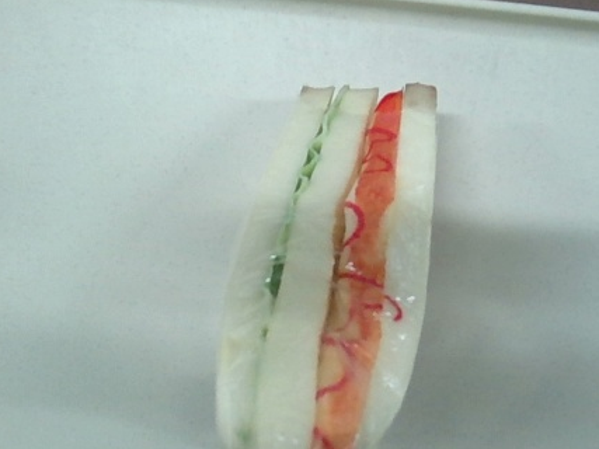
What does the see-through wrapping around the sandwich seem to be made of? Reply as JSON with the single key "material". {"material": "plastic"}
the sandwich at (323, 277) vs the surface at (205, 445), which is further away The surface at (205, 445).
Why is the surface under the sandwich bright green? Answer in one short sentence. The surface under the sandwich is not green but white or pale grey.
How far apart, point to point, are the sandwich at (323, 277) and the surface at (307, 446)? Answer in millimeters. ~40 mm.
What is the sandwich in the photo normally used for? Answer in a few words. Eating as a meal or snack
